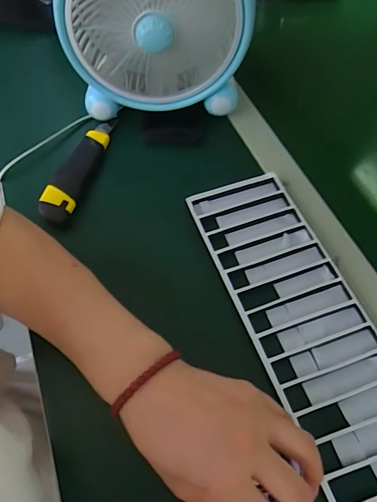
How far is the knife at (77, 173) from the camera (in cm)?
49.1
